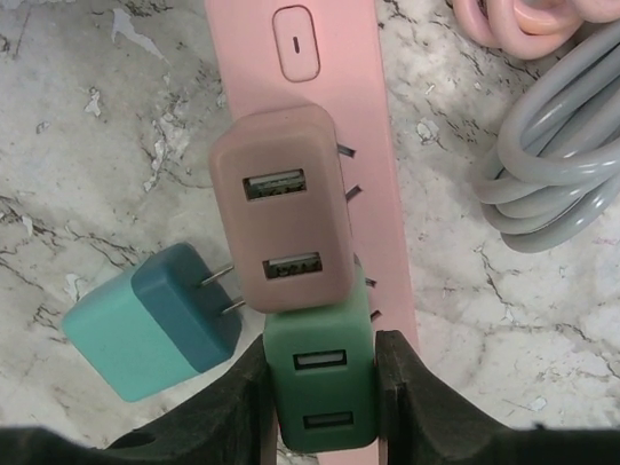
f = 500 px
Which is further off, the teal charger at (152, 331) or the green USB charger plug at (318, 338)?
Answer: The teal charger.
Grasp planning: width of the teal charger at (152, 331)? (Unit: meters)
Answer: 0.050 m.
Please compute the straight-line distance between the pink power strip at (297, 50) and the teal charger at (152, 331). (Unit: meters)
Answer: 0.098 m.
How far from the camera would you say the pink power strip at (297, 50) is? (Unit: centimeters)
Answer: 12.9 cm.
